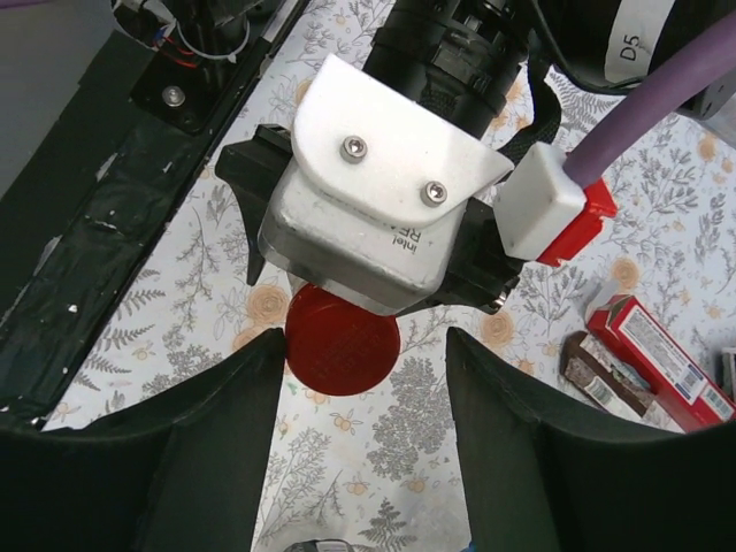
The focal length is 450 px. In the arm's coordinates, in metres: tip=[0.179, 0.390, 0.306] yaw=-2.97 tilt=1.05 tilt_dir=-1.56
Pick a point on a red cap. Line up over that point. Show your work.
Red cap: pixel (343, 347)
Spot straight below the gripper: (364, 339)
Offset right in the image ~ -0.008 m
Offset up in the image ~ -0.003 m
Image right, in the arm's axes = (cos(yaw), sin(yaw)) = (cos(-2.97), sin(-2.97)) = (-0.985, -0.171)
Image up, in the arm's axes = (-sin(yaw), cos(yaw)) = (0.171, -0.985)
Move = offset right * image right + offset up * image up = -0.008 * (-0.985, -0.171) + (-0.003) * (0.171, -0.985) = (0.007, 0.004) m
New position = tip + move = (0.179, 0.390) + (0.007, 0.004) = (0.186, 0.394) m
Distance to move = sqrt(0.007**2 + 0.004**2) = 0.008 m
Already lined up (within 0.02 m)? 0.008 < 0.02, so yes
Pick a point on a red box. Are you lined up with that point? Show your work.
Red box: pixel (622, 322)
Spot straight below the gripper: (364, 339)
Offset right in the image ~ 0.347 m
Offset up in the image ~ 0.027 m
Image right, in the arm's axes = (cos(yaw), sin(yaw)) = (cos(-2.97), sin(-2.97)) = (-0.985, -0.171)
Image up, in the arm's axes = (-sin(yaw), cos(yaw)) = (0.171, -0.985)
Move = offset right * image right + offset up * image up = 0.347 * (-0.985, -0.171) + 0.027 * (0.171, -0.985) = (-0.337, -0.086) m
New position = tip + move = (0.179, 0.390) + (-0.337, -0.086) = (-0.158, 0.304) m
Distance to move = sqrt((-0.337)**2 + (-0.086)**2) = 0.348 m
Lined up (within 0.02 m)? 0.348 >= 0.02, so no
